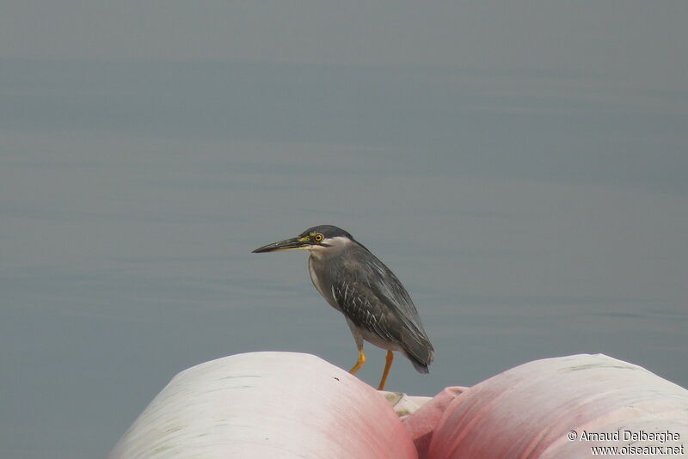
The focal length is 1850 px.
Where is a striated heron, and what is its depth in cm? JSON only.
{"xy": [363, 294], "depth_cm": 203.3}
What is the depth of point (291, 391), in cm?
133.7
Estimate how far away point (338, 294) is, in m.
2.055
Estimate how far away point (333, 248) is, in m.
2.062
